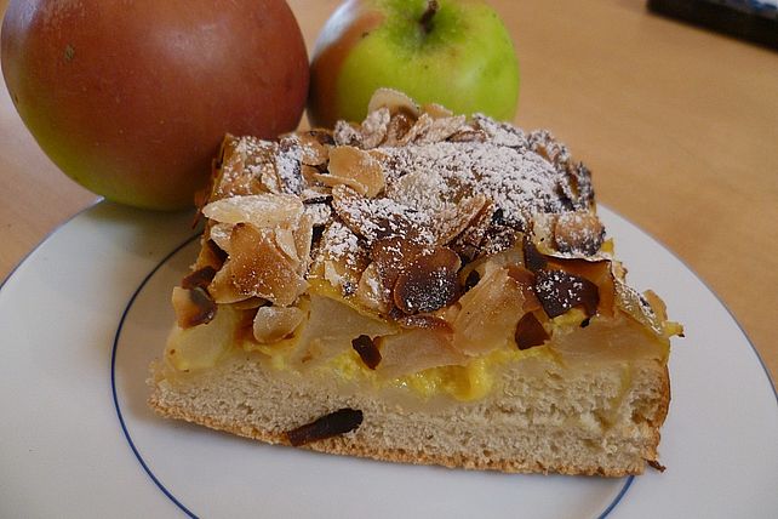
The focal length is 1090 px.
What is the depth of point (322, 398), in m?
0.221
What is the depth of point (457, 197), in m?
0.227
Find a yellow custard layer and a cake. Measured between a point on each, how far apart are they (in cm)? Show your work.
Yellow custard layer: pixel (419, 382), depth ~ 21.6 cm
Cake: pixel (418, 301), depth ~ 20.7 cm
Difference in the image plane ~ 1.6 cm
Depth difference = 21.6 - 20.7 = 0.9 cm
Total distance = sqrt(difference in the image plane**2 + depth difference**2) = sqrt(1.6**2 + 0.9**2) = 1.8 cm
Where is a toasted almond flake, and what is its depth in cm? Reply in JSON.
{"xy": [256, 210], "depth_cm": 21.6}
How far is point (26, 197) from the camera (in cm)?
28.5
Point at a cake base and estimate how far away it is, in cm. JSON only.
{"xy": [444, 427], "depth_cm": 22.2}
